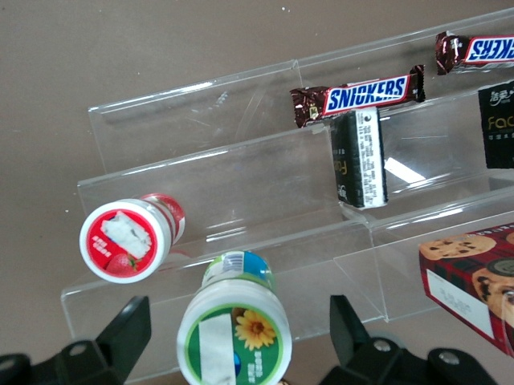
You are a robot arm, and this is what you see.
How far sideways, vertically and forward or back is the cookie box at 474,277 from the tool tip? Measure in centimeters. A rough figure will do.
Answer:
13 cm right, 0 cm up and 2 cm forward
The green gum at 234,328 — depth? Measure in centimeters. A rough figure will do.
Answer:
14 cm
